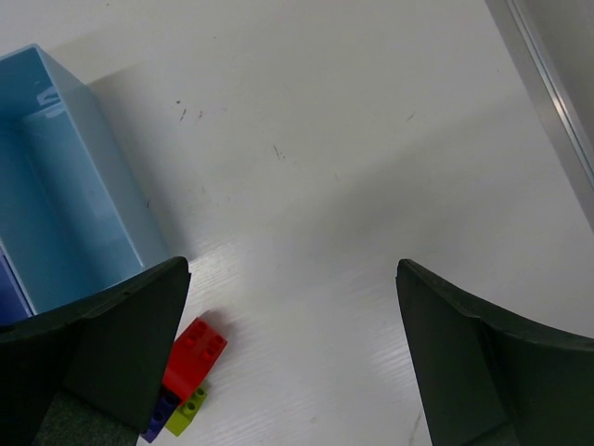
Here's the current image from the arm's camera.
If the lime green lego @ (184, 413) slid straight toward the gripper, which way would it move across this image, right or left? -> right
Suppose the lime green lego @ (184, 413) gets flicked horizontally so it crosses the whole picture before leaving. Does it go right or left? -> right
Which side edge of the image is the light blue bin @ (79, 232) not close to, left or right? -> right
